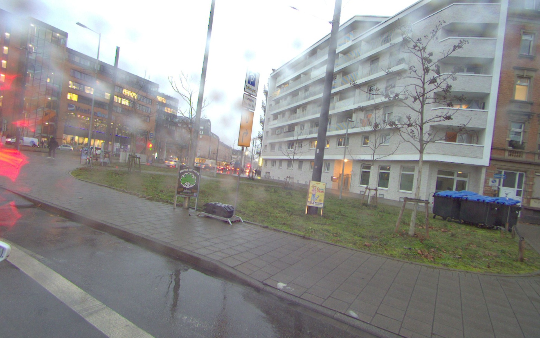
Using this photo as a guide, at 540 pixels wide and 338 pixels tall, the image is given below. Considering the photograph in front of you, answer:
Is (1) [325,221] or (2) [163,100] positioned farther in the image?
(2) [163,100]

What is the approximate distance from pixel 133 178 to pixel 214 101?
11.0 metres

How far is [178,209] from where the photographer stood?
26.5 ft

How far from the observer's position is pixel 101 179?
12.8 metres

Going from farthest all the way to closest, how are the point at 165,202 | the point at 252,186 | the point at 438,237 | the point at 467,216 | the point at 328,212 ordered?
the point at 252,186 > the point at 467,216 > the point at 328,212 > the point at 165,202 > the point at 438,237

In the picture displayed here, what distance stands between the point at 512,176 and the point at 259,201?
23.0 m

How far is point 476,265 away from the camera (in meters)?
5.88

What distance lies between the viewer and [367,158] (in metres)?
30.5

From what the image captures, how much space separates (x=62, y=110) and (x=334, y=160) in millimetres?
78136

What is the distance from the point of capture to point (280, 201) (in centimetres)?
1338

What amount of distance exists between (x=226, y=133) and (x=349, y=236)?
4.15 meters

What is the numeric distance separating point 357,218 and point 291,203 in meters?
3.23

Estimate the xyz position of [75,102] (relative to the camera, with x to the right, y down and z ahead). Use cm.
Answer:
(-5552, -2007, 7858)

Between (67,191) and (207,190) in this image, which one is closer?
(67,191)

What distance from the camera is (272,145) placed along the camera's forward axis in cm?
5555

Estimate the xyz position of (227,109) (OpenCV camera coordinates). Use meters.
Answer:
(-1.08, -1.61, 6.88)

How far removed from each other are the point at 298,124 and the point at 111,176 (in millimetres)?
34516

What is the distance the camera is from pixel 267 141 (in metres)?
55.8

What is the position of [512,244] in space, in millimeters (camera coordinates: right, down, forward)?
(7819, 2130, 8991)

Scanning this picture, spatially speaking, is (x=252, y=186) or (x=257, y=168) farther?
(x=252, y=186)

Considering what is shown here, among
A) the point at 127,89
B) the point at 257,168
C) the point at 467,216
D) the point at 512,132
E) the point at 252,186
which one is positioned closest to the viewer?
the point at 257,168

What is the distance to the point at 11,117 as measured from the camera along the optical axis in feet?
220

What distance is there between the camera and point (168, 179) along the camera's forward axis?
17612mm
